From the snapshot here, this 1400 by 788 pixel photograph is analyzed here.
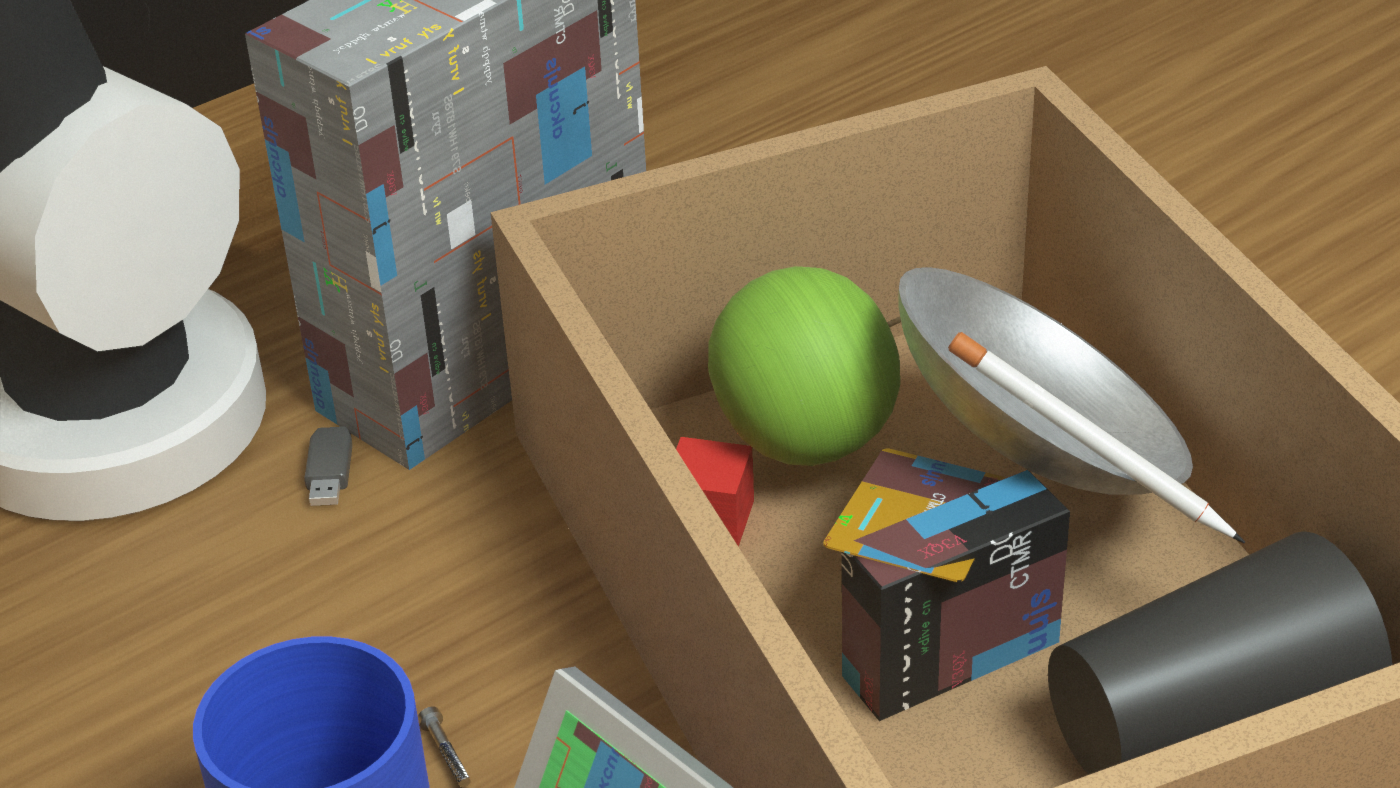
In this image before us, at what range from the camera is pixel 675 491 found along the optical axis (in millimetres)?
818

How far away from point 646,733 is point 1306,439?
0.35 metres

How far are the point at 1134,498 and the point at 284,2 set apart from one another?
55.8cm

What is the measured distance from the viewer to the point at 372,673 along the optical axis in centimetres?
80.4

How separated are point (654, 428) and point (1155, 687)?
0.20 meters

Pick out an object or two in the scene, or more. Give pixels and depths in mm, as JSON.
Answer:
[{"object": "bolt", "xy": [433, 725], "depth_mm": 889}, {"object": "plug", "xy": [328, 464], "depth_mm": 1008}]

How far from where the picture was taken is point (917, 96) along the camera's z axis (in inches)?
48.68

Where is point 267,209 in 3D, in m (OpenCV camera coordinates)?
(-0.219, -0.094, 1.178)

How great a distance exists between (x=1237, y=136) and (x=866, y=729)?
0.46 m

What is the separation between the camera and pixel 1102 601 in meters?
0.93

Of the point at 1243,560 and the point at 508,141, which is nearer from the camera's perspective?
the point at 1243,560

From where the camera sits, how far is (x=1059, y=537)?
0.88 m

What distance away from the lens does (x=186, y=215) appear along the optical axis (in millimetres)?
956

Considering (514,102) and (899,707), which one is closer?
(899,707)

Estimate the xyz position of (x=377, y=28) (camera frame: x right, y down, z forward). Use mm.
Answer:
(-128, -145, 924)

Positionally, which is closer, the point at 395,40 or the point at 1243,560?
the point at 1243,560

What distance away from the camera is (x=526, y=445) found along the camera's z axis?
101.8 centimetres

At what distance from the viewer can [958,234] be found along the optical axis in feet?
3.44
